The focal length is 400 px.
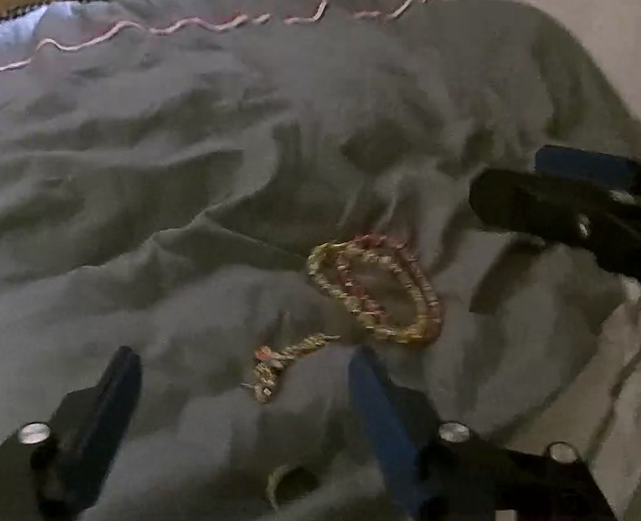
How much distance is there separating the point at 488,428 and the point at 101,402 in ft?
0.469

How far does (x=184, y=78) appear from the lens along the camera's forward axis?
25.3 cm

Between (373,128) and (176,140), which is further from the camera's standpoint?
(373,128)

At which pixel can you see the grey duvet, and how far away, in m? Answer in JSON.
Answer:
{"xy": [124, 191], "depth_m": 0.186}

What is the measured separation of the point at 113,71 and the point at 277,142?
0.574 ft

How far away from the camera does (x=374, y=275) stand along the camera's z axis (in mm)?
211

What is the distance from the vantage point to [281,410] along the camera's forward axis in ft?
0.474

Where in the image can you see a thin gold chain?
(285, 359)

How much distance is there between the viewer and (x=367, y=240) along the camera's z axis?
0.224m

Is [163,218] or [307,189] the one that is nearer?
[163,218]

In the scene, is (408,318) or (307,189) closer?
(408,318)

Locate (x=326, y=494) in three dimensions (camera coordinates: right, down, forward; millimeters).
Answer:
(5, 75, 112)

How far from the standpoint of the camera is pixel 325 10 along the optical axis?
0.446m

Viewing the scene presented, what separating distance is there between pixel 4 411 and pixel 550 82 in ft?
1.958

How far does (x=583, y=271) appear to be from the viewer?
0.257 metres

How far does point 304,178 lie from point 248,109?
6.6 cm

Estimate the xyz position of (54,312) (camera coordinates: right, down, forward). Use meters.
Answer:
(-0.113, 0.023, 0.142)

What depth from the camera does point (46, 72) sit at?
0.253 m

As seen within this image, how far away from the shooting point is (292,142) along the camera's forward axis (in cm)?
23.2
